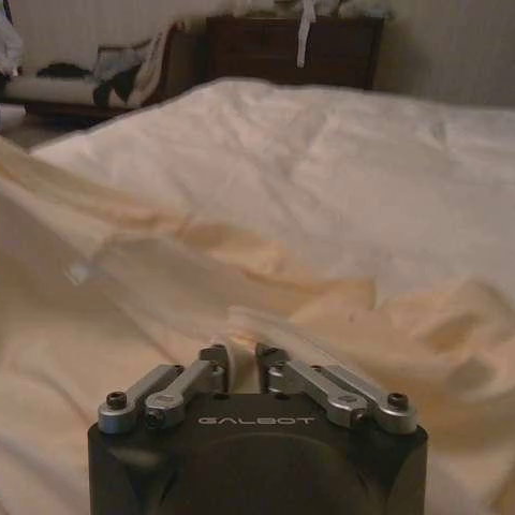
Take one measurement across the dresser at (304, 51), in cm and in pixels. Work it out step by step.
Real span ≈ 116.7 cm
Edges: (208, 49), (378, 53)
Span in the image = sqrt((378 - 208)^2 + (53 - 49)^2) = 170 px
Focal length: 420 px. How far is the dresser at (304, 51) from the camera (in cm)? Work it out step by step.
Distance = focal length * real span / span in the image = 420 * 116.7 / 170 = 288.3 cm
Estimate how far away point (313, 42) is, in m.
2.764
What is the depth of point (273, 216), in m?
0.573
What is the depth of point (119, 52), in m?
3.613
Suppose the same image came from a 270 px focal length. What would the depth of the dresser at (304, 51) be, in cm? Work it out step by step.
Distance = focal length * real span / span in the image = 270 * 116.7 / 170 = 185.3 cm
